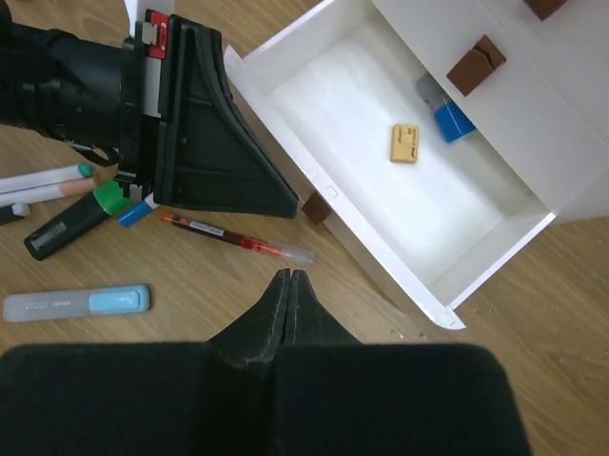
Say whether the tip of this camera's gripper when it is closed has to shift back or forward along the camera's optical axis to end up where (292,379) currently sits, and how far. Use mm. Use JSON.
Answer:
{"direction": "back", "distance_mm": 115}

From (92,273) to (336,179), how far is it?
0.766 ft

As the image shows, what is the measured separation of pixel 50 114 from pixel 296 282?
17.1cm

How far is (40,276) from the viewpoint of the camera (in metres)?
0.327

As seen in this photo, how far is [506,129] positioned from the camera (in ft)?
0.839

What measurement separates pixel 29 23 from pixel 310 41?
0.271 meters

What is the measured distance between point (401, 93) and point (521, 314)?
236 mm

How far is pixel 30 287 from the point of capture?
1.068 feet

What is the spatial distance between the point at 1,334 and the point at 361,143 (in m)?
0.359

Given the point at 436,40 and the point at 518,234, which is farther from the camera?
the point at 518,234

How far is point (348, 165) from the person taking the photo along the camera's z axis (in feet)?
1.125

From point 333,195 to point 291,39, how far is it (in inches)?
5.14

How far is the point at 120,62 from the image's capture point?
0.648 feet

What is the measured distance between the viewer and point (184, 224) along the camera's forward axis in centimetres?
33.0

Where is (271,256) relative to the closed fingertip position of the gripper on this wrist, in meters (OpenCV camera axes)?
(-0.026, 0.005, 0.190)

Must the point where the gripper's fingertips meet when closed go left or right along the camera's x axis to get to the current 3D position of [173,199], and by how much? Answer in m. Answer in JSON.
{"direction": "left", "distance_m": 0.073}

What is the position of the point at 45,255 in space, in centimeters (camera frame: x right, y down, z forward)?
(-22.6, 2.2, 31.9)

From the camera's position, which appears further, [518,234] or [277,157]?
[277,157]

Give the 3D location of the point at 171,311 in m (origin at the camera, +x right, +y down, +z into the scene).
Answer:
(-0.120, 0.072, 0.329)

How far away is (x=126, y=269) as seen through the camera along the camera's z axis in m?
0.331

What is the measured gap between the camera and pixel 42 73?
0.619ft

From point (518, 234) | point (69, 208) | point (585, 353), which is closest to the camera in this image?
point (518, 234)

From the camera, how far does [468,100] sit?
0.267 meters

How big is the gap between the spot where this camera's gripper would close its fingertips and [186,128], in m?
0.118

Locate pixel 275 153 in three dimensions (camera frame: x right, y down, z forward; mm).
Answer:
(-28, -68, 330)

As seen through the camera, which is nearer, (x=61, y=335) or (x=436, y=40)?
(x=436, y=40)

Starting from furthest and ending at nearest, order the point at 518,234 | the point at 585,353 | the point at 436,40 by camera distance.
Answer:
1. the point at 585,353
2. the point at 518,234
3. the point at 436,40
